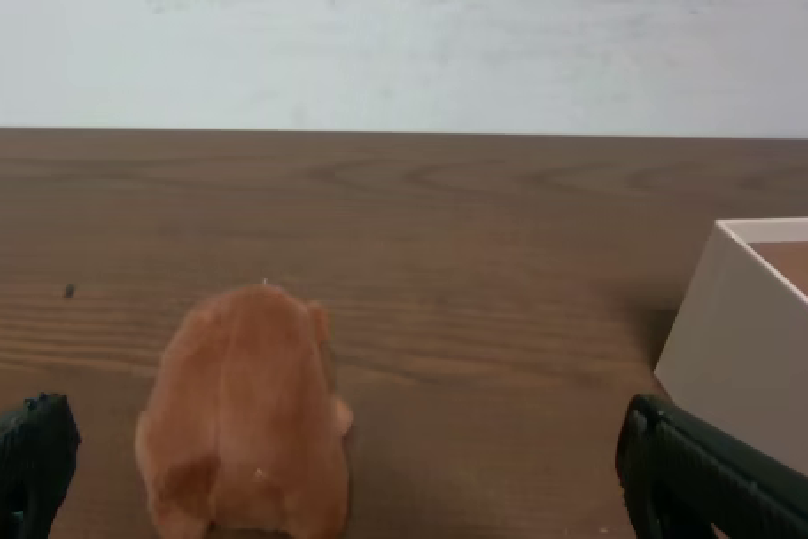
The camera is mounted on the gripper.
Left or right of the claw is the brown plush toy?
left
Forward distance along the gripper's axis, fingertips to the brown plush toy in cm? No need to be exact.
9 cm
